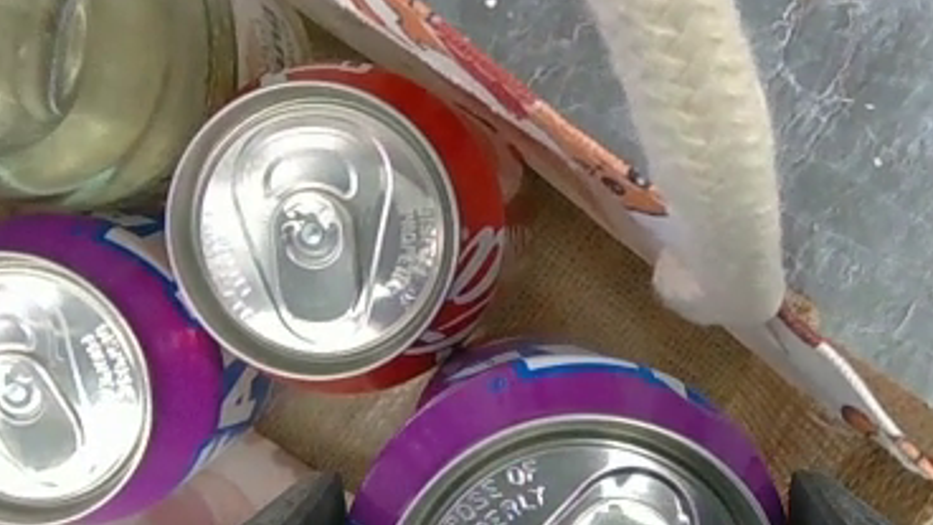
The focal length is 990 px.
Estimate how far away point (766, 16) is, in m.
0.280
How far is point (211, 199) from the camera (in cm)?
17.9
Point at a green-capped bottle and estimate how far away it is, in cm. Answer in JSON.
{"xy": [36, 46], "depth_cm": 17.5}
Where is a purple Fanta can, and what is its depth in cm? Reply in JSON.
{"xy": [51, 389], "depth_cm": 18.7}
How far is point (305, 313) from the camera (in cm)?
18.3
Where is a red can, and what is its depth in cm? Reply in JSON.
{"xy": [333, 204], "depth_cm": 18.0}
